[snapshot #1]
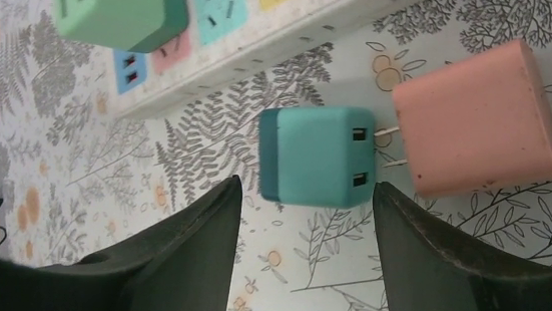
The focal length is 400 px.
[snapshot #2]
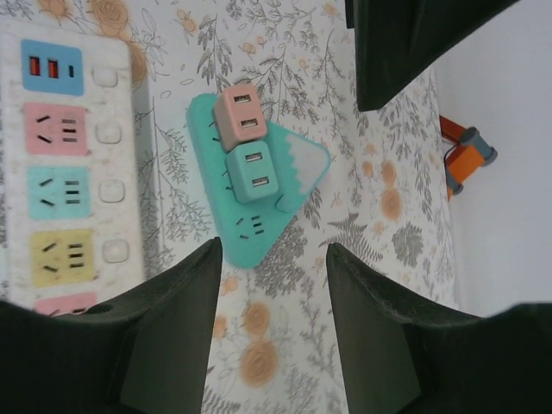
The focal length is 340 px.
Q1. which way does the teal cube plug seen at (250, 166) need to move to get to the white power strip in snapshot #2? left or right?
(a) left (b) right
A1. (a) left

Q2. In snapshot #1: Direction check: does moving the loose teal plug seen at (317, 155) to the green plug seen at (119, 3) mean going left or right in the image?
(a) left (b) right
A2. (a) left

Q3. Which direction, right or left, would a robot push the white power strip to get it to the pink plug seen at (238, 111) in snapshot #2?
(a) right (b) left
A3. (a) right

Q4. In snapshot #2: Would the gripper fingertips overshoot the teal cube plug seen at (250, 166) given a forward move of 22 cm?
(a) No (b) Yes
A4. (b) Yes

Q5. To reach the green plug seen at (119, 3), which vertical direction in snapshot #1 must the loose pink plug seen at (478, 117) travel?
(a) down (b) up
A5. (b) up

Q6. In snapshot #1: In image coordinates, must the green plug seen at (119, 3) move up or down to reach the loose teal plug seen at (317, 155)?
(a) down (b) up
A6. (a) down

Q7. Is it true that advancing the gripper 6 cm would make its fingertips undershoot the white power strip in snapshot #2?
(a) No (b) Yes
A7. (b) Yes

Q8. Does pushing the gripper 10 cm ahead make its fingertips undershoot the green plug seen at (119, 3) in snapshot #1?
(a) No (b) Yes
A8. (a) No

